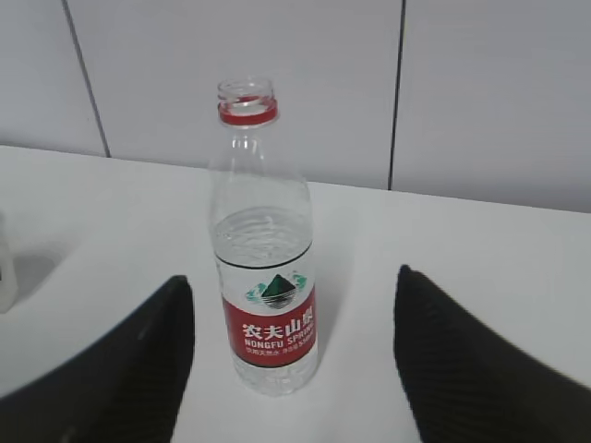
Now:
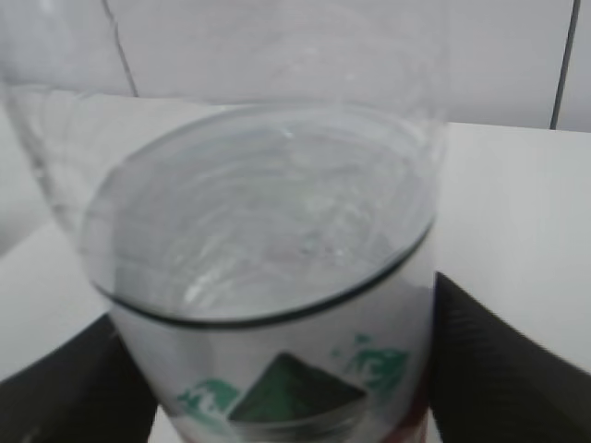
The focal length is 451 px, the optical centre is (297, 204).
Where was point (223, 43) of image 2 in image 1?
[191, 118]
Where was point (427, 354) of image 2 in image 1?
on the gripper
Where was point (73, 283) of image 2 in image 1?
[126, 271]
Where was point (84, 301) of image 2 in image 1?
[137, 279]
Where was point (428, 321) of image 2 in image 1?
on the gripper
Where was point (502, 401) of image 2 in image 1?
on the gripper
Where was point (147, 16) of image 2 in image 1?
[135, 96]
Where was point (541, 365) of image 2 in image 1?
on the gripper
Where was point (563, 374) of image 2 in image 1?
on the gripper
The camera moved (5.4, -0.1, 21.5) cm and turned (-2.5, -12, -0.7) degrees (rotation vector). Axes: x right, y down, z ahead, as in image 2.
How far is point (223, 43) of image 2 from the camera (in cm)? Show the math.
In image 1: (191, 118)
Lens distortion: small
Corrected for the turn = (191, 118) rotated by (2.5, 12, 0.7) degrees = (288, 99)
Shift in x = 288 - 223 = 65 px
Pixels from centre = 288 - 297 = -9 px
Depth = (focal length · move right - pixels from centre · move ahead) / shift = (451 · 5.4 - (-9) · 21.5) / 65 = (2435.4 - (-193.5)) / 65 = 2628.9 / 65 = 40.4 cm
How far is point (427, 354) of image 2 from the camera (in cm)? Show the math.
In image 1: it moves with the camera, so can't triangulate
Estimated depth ≈ 10.7 cm
